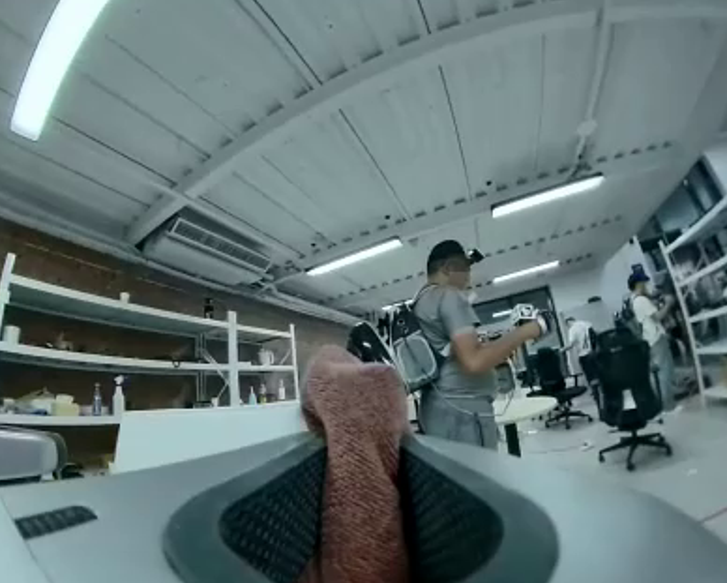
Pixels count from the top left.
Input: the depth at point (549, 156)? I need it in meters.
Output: about 2.346 m
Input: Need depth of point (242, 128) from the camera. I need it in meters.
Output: about 1.778 m
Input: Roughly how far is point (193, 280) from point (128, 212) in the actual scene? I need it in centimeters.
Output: about 107.3 cm
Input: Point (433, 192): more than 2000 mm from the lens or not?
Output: yes
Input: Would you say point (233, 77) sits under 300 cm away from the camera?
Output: yes
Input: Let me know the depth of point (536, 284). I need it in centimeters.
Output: about 452.6 cm
